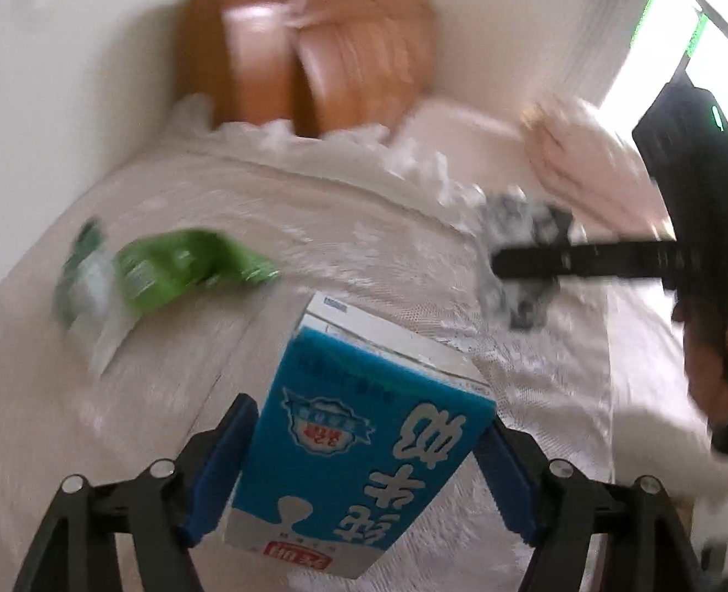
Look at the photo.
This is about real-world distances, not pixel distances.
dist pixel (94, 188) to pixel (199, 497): 38.5 centimeters
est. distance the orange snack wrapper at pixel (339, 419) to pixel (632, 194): No orange snack wrapper visible
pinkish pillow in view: Yes
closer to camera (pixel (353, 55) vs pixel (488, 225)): Pixel (488, 225)
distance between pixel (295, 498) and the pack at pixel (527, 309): 15.2 centimeters
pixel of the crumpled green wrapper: (167, 274)
